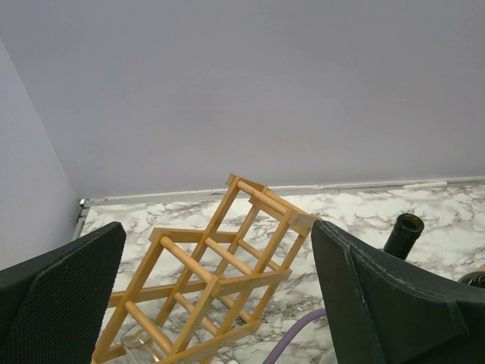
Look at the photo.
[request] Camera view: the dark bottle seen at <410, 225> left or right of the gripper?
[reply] right
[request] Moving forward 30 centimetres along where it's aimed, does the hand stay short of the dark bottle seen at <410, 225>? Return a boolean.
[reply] false
